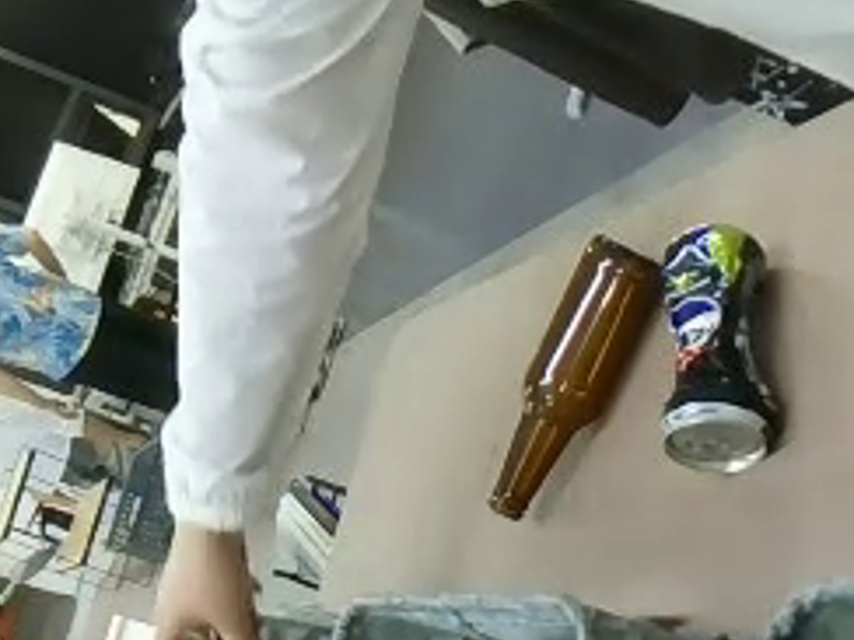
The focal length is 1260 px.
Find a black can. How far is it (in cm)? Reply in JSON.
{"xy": [722, 414], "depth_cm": 61.9}
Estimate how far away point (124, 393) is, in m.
4.077
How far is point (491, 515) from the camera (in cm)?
91.3
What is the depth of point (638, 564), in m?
0.714
